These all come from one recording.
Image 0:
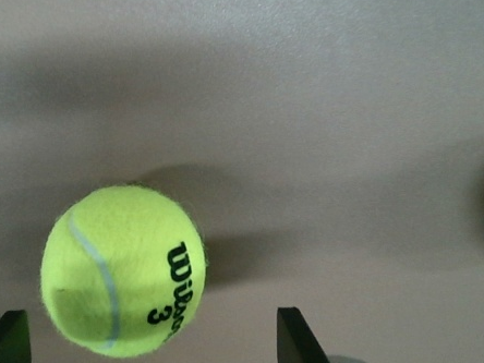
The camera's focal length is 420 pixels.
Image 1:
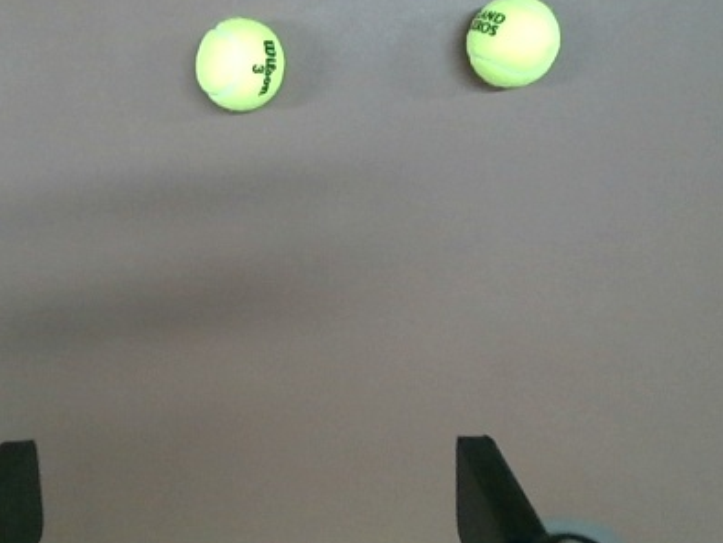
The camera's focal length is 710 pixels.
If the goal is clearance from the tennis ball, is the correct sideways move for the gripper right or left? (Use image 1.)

left

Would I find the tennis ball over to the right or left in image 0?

left

